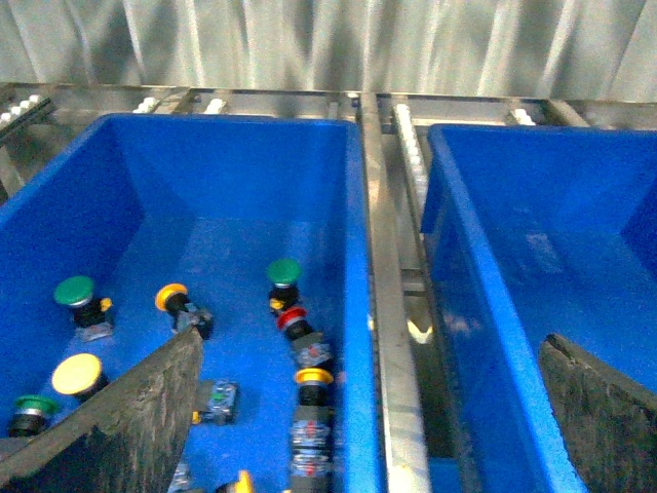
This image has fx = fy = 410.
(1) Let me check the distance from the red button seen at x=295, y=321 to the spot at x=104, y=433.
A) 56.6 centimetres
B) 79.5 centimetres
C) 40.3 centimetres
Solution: C) 40.3 centimetres
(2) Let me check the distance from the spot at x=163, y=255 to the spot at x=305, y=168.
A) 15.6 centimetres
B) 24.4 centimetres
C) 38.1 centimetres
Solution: B) 24.4 centimetres
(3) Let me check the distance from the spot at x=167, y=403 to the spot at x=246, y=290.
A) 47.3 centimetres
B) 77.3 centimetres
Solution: A) 47.3 centimetres
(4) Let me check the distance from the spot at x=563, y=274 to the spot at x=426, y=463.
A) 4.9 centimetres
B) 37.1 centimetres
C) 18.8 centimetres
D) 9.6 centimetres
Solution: B) 37.1 centimetres
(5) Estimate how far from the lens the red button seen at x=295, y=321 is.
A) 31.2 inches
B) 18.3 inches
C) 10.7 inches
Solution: B) 18.3 inches
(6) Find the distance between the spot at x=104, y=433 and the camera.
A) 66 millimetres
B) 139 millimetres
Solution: A) 66 millimetres
